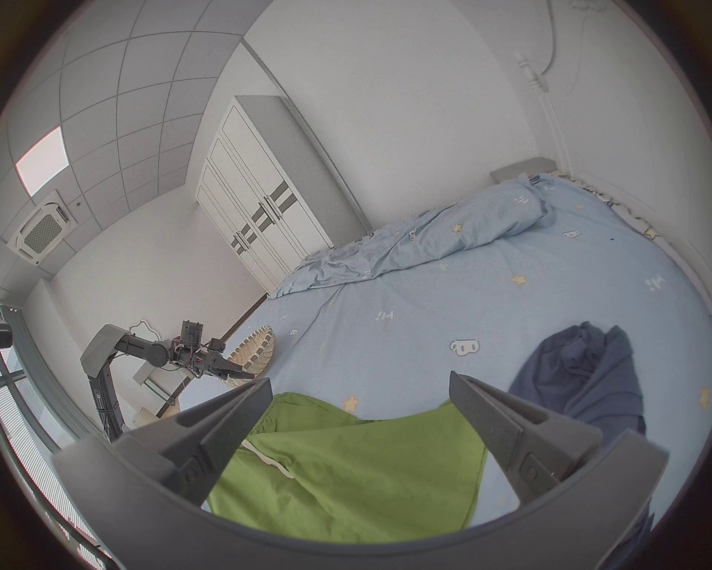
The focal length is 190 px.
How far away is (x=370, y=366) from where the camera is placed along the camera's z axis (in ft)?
1.276

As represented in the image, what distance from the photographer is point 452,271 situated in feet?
1.628

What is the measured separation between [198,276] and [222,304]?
0.613 meters

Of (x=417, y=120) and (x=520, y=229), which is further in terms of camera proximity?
(x=417, y=120)

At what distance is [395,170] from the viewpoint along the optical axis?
139.7 cm

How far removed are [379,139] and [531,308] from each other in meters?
1.565

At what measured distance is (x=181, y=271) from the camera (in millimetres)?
2410

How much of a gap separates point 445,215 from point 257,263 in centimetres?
215.9

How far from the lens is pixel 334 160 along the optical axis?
1.538m

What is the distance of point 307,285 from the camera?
3.411 ft

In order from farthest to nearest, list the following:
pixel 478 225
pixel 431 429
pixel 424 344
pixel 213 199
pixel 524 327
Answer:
pixel 213 199, pixel 478 225, pixel 424 344, pixel 524 327, pixel 431 429

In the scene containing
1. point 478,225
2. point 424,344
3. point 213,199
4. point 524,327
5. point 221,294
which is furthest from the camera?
point 221,294

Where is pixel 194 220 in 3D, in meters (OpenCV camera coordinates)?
(-2.754, -1.108, 2.601)

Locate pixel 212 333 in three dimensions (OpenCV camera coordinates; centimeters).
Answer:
(-236.6, 80.0, 269.3)

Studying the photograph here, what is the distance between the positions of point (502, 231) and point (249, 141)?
1730mm

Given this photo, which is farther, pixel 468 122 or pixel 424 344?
pixel 468 122

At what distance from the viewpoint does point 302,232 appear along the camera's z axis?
5.106 feet

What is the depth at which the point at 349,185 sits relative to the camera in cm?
164.9

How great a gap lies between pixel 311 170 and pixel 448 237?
136.7 centimetres

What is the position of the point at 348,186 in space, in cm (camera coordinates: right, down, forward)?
(-6.1, -90.9, 166.0)

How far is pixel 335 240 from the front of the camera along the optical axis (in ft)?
4.974

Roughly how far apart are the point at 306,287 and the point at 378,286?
51.2 centimetres

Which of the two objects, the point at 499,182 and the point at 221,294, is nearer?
the point at 499,182
